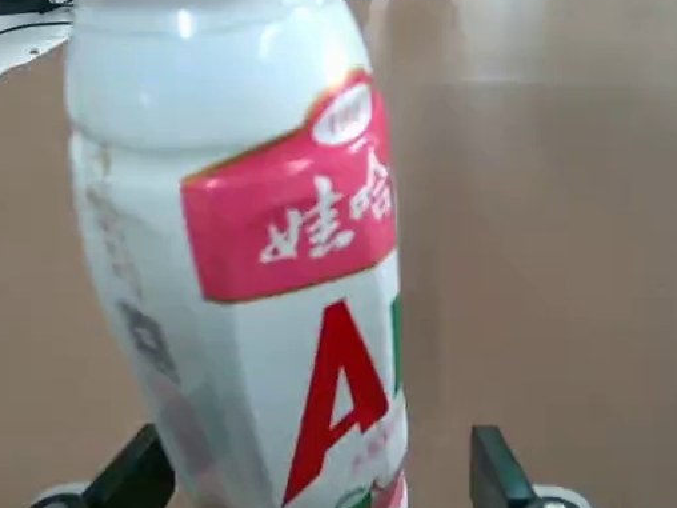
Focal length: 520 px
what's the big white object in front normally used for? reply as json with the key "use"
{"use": "holding a drink"}

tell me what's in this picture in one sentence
a white plastic bottle with a pink label, white chinese characters and a big red letter a is close to the camera, with dark gripper fingers at the bottom and a plain brown surface behind it.

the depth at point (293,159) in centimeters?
6.9

